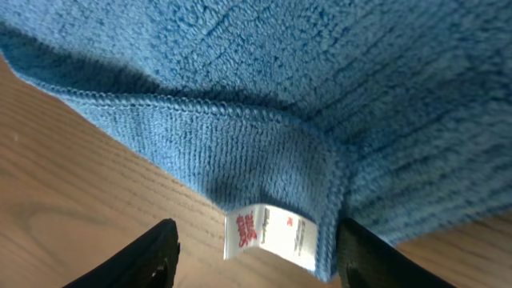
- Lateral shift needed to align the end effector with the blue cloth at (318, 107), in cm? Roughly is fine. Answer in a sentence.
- Measured sideways from the fingers, the position of the blue cloth at (318, 107) is 2 cm to the right.
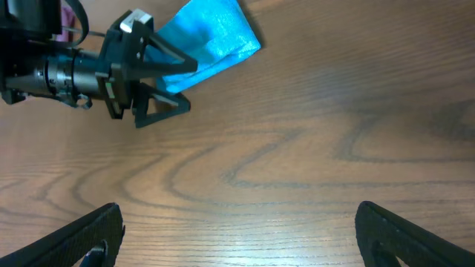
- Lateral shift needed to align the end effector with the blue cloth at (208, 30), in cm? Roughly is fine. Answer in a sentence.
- Measured sideways from the fingers, the position of the blue cloth at (208, 30) is 4 cm to the left.
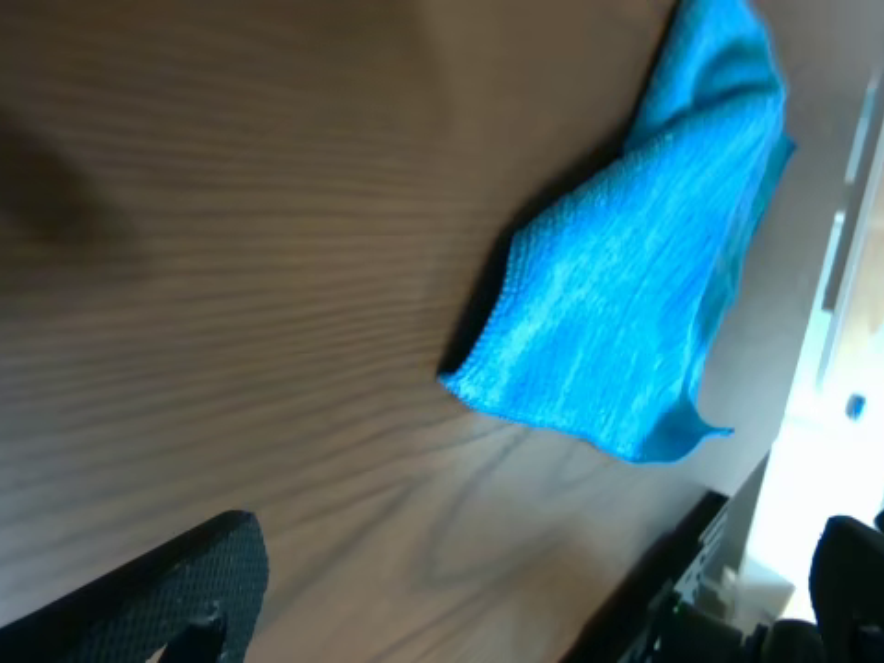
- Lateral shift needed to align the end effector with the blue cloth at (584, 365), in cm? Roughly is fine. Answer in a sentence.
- Measured sideways from the fingers, the position of the blue cloth at (584, 365) is 3 cm to the right.
